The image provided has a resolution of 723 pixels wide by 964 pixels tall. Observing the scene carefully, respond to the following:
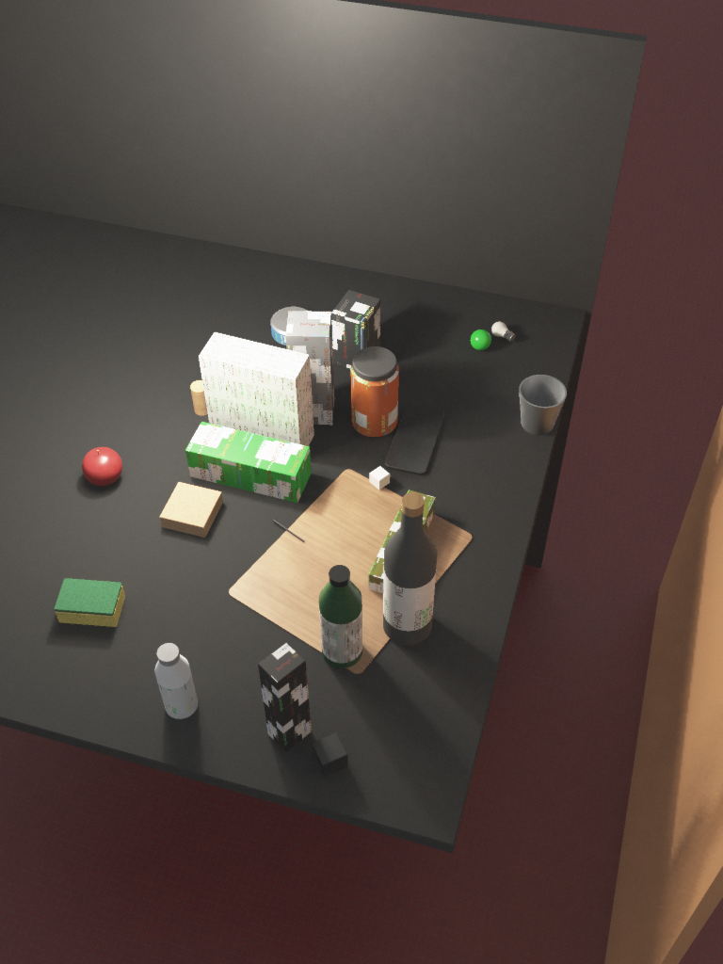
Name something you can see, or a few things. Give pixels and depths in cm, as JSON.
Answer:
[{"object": "box", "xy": [285, 697], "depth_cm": 146.2}]

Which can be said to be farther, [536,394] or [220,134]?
[220,134]

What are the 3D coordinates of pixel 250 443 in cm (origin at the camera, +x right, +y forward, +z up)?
(-18.8, 186.5, 6.5)

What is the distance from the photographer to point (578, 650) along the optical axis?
2.68 meters

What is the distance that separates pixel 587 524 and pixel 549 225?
1085 millimetres

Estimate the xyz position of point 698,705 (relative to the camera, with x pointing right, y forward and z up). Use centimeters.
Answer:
(53.1, 172.8, -35.3)

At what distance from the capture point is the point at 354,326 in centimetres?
199.9

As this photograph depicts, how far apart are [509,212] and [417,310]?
26.6 centimetres

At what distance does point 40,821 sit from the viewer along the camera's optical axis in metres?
2.41

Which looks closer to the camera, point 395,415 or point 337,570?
point 337,570

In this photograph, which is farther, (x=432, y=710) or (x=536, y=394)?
(x=536, y=394)

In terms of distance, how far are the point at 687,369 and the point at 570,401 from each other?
3.607 ft

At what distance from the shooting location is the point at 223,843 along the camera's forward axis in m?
2.37

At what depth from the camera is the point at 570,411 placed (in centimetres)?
240.9

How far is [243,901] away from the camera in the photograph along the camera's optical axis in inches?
90.13

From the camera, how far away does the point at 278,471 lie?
182.4 cm

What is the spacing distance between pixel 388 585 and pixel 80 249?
46.09 inches

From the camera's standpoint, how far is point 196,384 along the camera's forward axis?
6.476 feet
